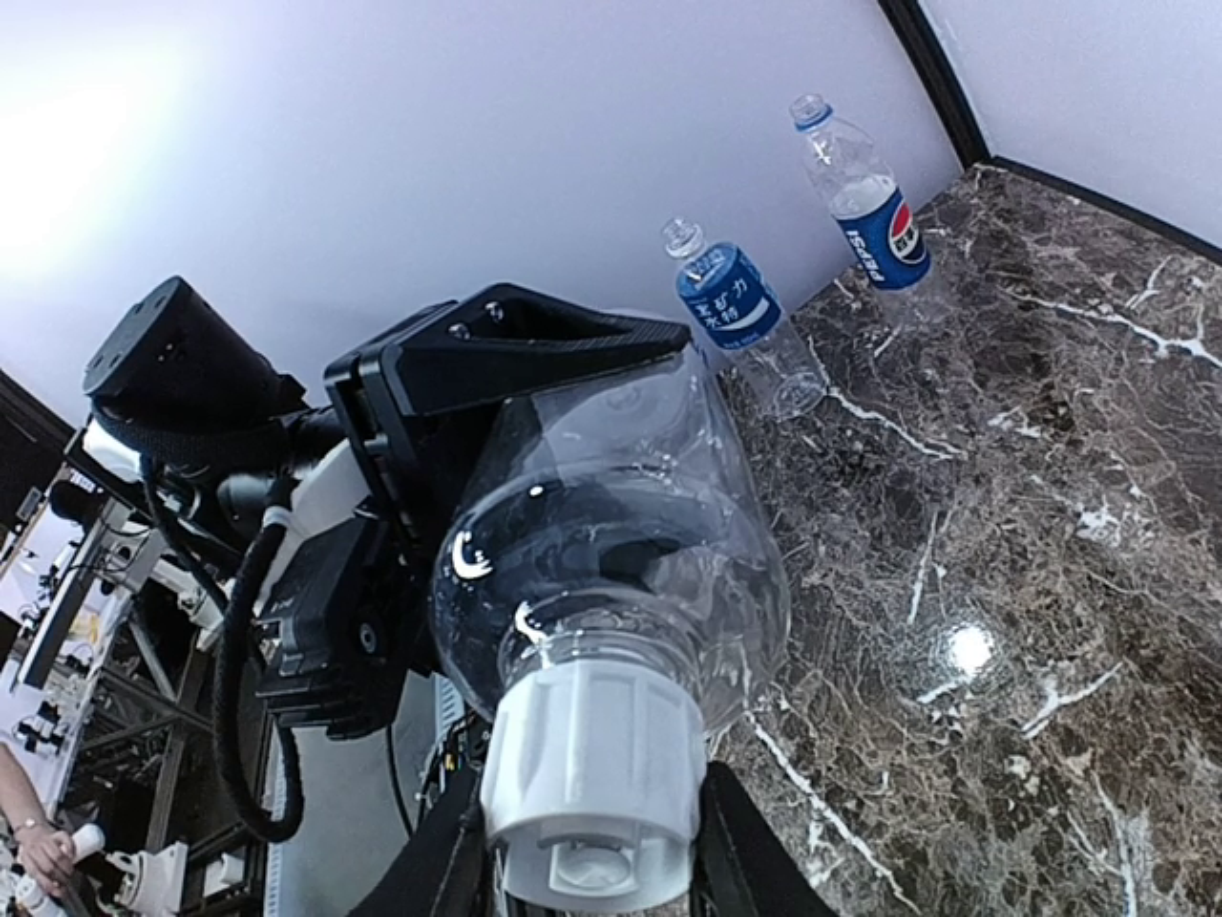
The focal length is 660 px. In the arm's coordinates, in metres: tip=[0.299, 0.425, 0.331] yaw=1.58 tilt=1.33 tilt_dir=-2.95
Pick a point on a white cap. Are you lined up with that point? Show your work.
White cap: at (596, 759)
Going straight down, the gripper lands at: (955, 895)
Error right in the picture ~ 0.014 m, ignoring height (the point only appears left of the landing spot because of the viewpoint)
Error up in the picture ~ -0.003 m
Picture right, in the arm's axes = (cos(yaw), sin(yaw)) = (cos(1.58), sin(1.58)) = (-0.009, 1.000)
Picture up, in the arm's axes = (-sin(yaw), cos(yaw)) = (-1.000, -0.009)
Move = error right * picture right + error up * picture up = 0.014 * (-0.009, 1.000) + (-0.003) * (-1.000, -0.009) = (0.003, 0.014) m
Goal = tip + move = (0.299, 0.425) + (0.003, 0.014) = (0.302, 0.439) m
Length of the move = sqrt(0.003**2 + 0.014**2) = 0.014 m
Lined up (within 0.02 m)? 0.014 < 0.02, so yes
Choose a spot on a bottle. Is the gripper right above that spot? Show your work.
Bottle: at (728, 297)
Going straight down, the gripper lands at: (955, 895)
Error right in the picture ~ -0.003 m
Error up in the picture ~ 0.412 m
Picture right, in the arm's axes = (cos(yaw), sin(yaw)) = (cos(1.58), sin(1.58)) = (-0.009, 1.000)
Picture up, in the arm's axes = (-sin(yaw), cos(yaw)) = (-1.000, -0.009)
Move = error right * picture right + error up * picture up = -0.003 * (-0.009, 1.000) + 0.412 * (-1.000, -0.009) = (-0.412, -0.007) m
Goal = tip + move = (0.299, 0.425) + (-0.412, -0.007) = (-0.113, 0.418) m
Length of the move = sqrt((-0.412)**2 + (-0.007)**2) = 0.412 m
Lined up (within 0.02 m)? 0.412 >= 0.02, so no
